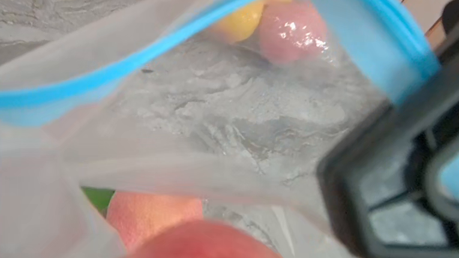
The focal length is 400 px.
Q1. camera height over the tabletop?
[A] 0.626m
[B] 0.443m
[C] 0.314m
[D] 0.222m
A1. [C]

